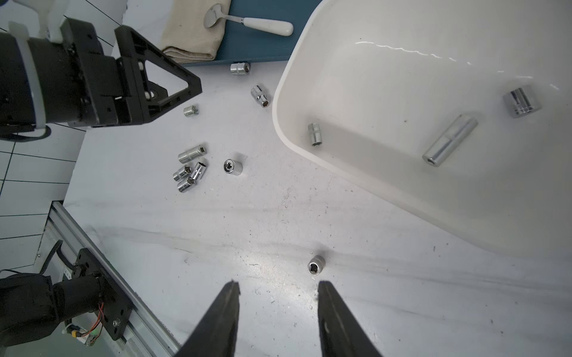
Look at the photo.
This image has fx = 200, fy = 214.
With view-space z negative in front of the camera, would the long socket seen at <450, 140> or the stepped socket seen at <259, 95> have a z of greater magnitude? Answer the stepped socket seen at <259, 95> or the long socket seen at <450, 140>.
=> the stepped socket
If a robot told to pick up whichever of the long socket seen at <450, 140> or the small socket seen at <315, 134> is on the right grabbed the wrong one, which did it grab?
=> the small socket
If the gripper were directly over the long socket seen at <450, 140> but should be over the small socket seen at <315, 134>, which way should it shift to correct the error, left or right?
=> left
